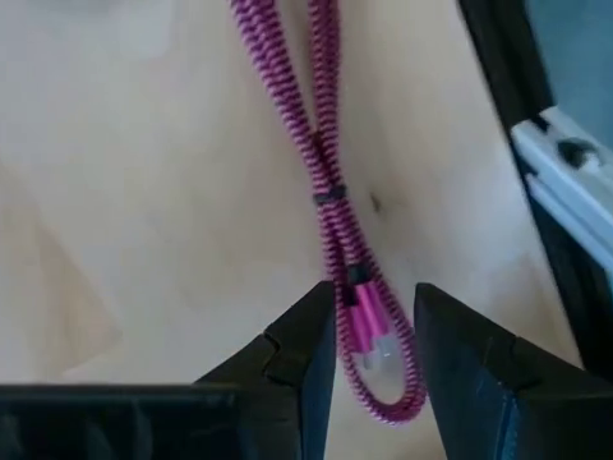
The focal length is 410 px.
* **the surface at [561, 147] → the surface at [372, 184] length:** 6.9 centimetres.
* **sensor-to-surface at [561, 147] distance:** 14.1 centimetres.
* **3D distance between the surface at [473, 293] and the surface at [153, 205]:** 12.1 centimetres.
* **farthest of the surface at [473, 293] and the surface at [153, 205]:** The surface at [473, 293].
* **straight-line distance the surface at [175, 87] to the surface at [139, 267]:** 5.7 centimetres.
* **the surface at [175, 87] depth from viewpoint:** 12.9 centimetres.
